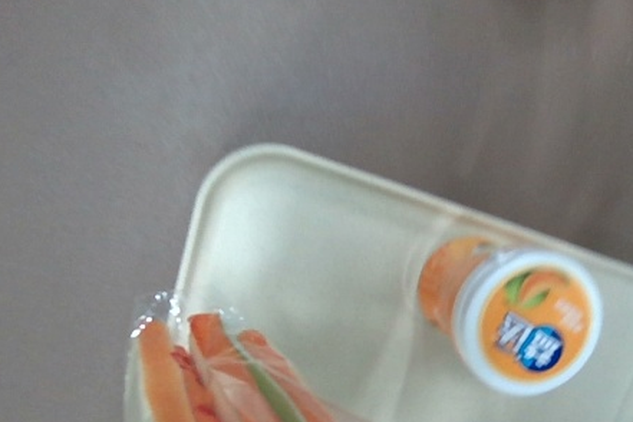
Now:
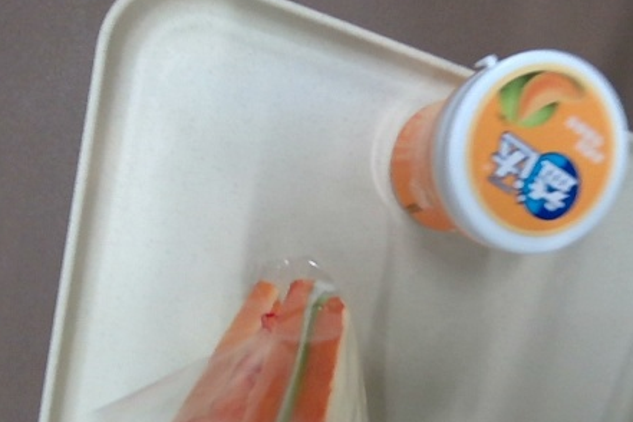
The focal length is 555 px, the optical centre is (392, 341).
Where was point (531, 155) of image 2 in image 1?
[527, 328]
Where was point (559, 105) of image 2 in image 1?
[549, 292]
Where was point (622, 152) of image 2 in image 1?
[597, 321]
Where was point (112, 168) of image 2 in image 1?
[198, 286]
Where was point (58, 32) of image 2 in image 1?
[165, 185]
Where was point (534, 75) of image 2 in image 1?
[531, 273]
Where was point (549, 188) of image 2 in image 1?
[539, 351]
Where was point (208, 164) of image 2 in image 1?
[273, 283]
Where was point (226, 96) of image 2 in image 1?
[290, 232]
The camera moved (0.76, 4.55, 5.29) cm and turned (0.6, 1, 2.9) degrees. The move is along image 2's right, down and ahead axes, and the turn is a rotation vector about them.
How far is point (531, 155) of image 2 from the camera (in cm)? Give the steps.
Match in image 1: (527, 328)
Lens distortion: small
Without the rotation = (527, 328) rotated by (-0.6, -1, -2.9) degrees = (516, 327)
Disparity in y = 327 - 155 = 172 px
Pixels from centre = 327 - 341 = -14 px
Depth = (focal length * move down - pixels from centre * move ahead) / disparity = (555 * 4.55 - (-14) * 5.29) / 172 = (2525.25 - (-74.06)) / 172 = 2599.31 / 172 = 15.1 cm
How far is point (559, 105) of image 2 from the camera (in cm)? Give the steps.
Match in image 1: (549, 292)
Lens distortion: small
Without the rotation = (549, 292) rotated by (-0.6, -1, -2.9) degrees = (536, 290)
Disparity in y = 290 - 105 = 185 px
Pixels from centre = 290 - 341 = -51 px
Depth = (focal length * move down - pixels from centre * move ahead) / disparity = (555 * 4.55 - (-51) * 5.29) / 185 = (2525.25 - (-269.79)) / 185 = 2795.04 / 185 = 15.1 cm
